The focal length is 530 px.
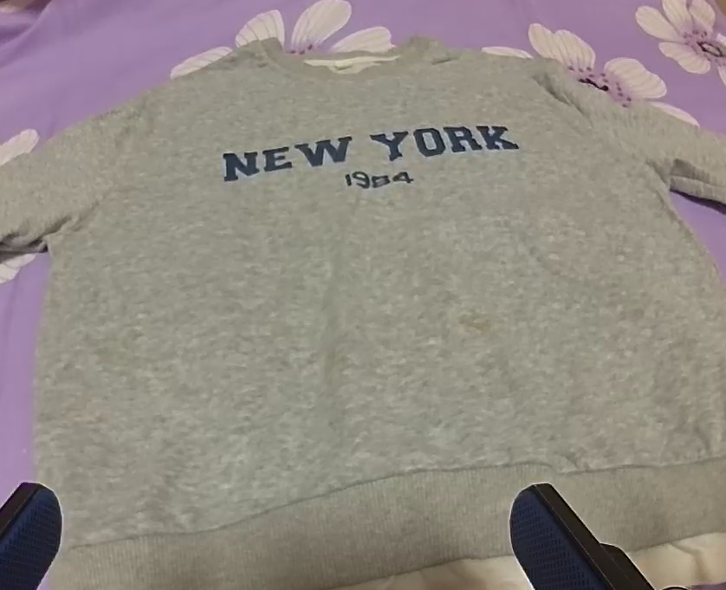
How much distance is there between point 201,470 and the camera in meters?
0.221

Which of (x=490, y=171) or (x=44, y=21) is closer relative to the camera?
(x=490, y=171)

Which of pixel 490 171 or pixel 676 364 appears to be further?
pixel 490 171

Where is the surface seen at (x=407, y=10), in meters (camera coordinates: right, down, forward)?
(0.056, -0.305, 0.517)

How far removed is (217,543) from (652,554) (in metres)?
0.195

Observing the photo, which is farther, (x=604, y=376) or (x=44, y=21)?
(x=44, y=21)

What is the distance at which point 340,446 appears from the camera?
0.726 ft

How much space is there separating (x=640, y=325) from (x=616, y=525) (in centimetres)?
12.1

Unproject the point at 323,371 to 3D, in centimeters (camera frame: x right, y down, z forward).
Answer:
(-1.8, 3.6, 24.9)

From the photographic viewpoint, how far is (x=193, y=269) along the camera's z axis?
29.9cm

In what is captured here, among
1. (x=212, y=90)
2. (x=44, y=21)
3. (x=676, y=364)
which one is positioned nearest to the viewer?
(x=676, y=364)

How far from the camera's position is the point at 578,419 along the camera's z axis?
24.2 centimetres

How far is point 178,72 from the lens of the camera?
1.544 ft

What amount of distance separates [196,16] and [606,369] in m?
0.525

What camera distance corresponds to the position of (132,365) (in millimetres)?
257

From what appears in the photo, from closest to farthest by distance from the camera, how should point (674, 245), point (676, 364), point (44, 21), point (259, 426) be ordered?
point (259, 426) < point (676, 364) < point (674, 245) < point (44, 21)

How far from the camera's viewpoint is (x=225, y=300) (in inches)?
11.15

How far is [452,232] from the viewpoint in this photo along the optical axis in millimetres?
320

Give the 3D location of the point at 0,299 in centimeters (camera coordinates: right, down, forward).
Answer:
(-23.7, -0.1, 29.3)

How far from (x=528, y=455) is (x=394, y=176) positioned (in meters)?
0.210

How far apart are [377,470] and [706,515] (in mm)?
166

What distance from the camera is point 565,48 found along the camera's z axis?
50.6 cm

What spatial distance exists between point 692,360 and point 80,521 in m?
0.324
